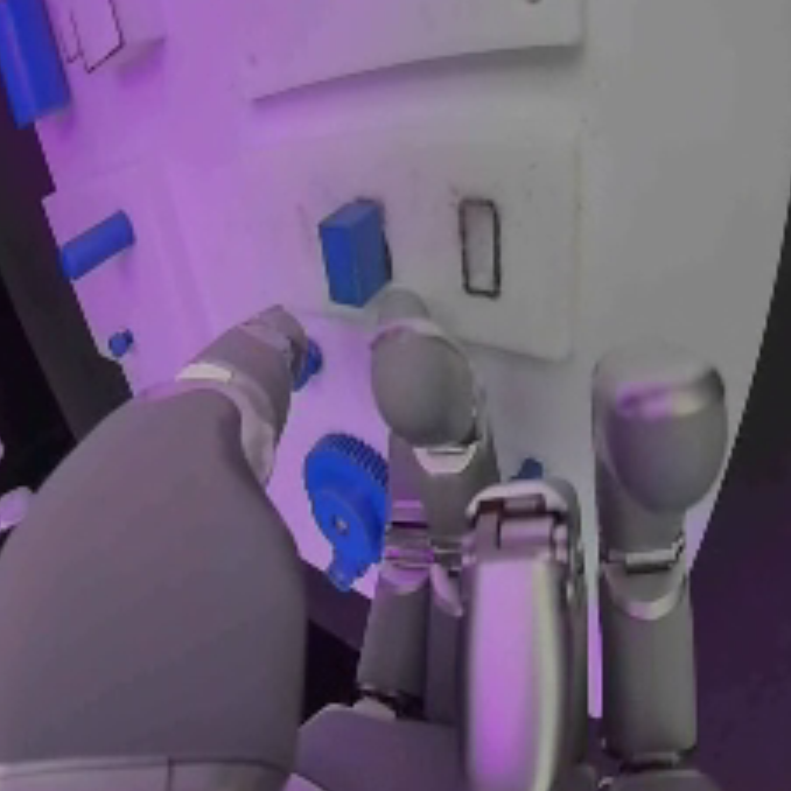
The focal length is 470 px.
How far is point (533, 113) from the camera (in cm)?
10.0
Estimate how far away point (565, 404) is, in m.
0.136
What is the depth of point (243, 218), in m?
0.180
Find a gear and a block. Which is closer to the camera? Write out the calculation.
Gear: at (334, 495), depth ≈ 21.0 cm
Block: at (348, 243), depth ≈ 12.6 cm
Depths: 12.6 < 21.0
Closer to the camera: block
